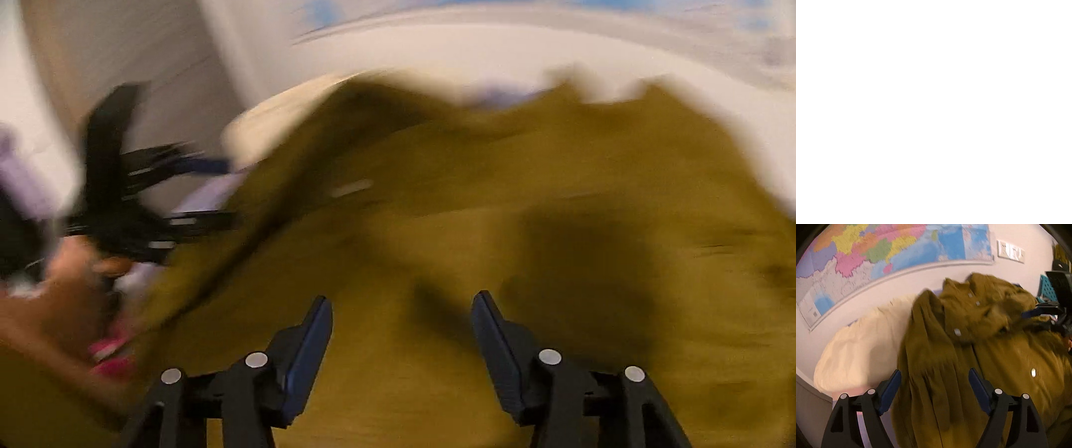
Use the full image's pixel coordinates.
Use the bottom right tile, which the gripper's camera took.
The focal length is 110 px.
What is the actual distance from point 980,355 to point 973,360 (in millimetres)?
18

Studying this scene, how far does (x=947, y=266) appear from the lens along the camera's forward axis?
1.051 feet

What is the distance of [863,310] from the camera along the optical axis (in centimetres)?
35.1

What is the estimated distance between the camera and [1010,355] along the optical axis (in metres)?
0.168

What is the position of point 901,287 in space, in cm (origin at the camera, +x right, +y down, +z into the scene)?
(-11.9, -20.6, 34.1)

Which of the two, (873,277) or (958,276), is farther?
(958,276)

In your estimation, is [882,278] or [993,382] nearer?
[993,382]

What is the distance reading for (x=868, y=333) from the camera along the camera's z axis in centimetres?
22.2

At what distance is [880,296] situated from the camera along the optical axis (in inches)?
13.32

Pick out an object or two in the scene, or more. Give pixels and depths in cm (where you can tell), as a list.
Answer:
- olive garment (985, 344)
- cream pillow (861, 348): 21.0 cm
- wall map (878, 251)

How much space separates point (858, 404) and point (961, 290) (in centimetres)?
38.5

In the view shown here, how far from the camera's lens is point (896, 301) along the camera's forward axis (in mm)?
269

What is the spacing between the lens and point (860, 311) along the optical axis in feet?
1.145

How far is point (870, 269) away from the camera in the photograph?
0.242 metres

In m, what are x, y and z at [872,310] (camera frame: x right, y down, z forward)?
(-0.188, -0.100, 0.278)

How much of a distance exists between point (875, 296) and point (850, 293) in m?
0.113

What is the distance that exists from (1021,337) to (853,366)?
39.8 centimetres

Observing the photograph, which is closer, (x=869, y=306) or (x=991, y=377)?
(x=991, y=377)
